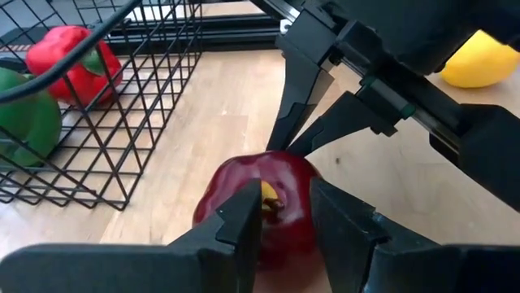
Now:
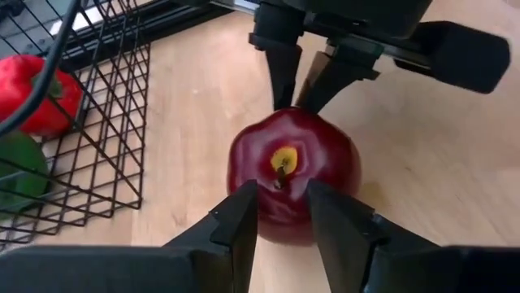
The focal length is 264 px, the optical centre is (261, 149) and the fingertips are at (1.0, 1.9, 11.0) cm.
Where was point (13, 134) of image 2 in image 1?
[41, 94]
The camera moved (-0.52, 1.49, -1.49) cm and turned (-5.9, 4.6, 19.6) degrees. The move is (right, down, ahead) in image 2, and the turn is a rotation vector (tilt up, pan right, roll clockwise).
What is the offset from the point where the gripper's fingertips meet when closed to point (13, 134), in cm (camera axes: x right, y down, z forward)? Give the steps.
In image 1: (41, 94)
Lens distortion: small
Without the rotation = (41, 94) rotated by (5.9, -4.6, -19.6) degrees = (-12, 149)
Disparity in x = -12 - 13 = -25 px
Pixels from centre = -12 - 261 = -273 px
Depth = (focal length × move right - pixels from centre × move ahead) / disparity = (264 × (-0.52) - (-273) × (-1.49)) / (-25) = (-137.28 - 406.77) / (-25) = -544.05 / (-25) = 21.8 cm
Right of the camera ≈ -20.8 cm
Down from the camera ≈ -1.2 cm
From the fingertips = (right, down, depth) - fingertips = (-20.8, -1.2, 21.8) - (1.0, 1.9, 11.0) = (-21.8, -3.1, 10.8) cm
Would the fingertips close on that exact spot? no
